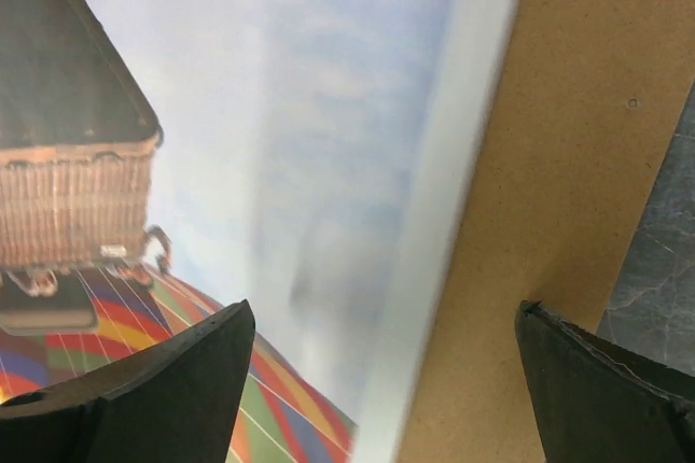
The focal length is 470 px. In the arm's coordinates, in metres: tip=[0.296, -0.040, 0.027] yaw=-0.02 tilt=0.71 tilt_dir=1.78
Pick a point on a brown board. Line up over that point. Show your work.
Brown board: pixel (605, 56)
Where the gripper would land: (395, 294)
Offset right in the image ≈ 0.065 m
Offset up in the image ≈ 0.079 m
Image right, in the arm's axes = (cos(yaw), sin(yaw)) = (cos(-0.02), sin(-0.02)) = (1.000, -0.020)
Image up, in the arm's axes = (-sin(yaw), cos(yaw)) = (0.020, 1.000)
Move = offset right * image right + offset up * image up = 0.065 * (1.000, -0.020) + 0.079 * (0.020, 1.000) = (0.067, 0.078) m
New position = tip + move = (0.296, -0.040) + (0.067, 0.078) = (0.363, 0.038) m
Distance to move = sqrt(0.067^2 + 0.078^2) = 0.103 m
Lined up already (within 0.02 m)? 0.103 >= 0.02, so no
